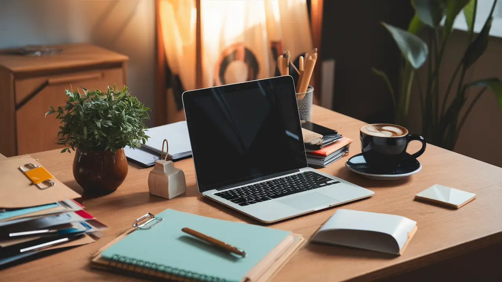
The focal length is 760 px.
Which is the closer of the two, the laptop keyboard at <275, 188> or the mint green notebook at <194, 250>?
the mint green notebook
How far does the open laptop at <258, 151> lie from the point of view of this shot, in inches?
54.6in
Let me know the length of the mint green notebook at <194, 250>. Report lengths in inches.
10.8in
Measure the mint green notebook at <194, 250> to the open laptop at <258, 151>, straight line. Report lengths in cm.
33.1cm
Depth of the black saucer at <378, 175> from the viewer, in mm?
1387mm
